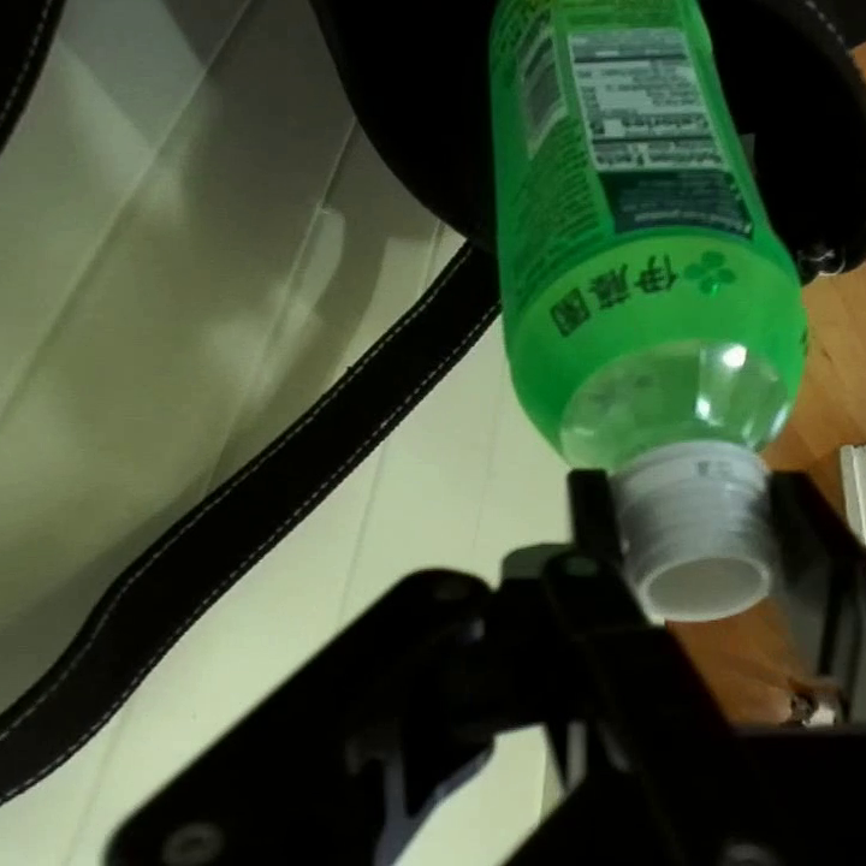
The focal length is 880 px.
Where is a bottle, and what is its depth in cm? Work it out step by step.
Pixel: (639, 217)
Edge pixels: (503, 315), (802, 302)
Size in the image = √((802 − 503)² + (315 − 302)²) = 299 px
Actual size ≈ 6.1 cm
Distance from the camera = focal length × actual size ÷ size in the image = 880 × 6.1 ÷ 299 = 18.0 cm
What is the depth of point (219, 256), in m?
0.410
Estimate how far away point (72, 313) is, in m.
0.338
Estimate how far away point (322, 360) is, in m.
0.454
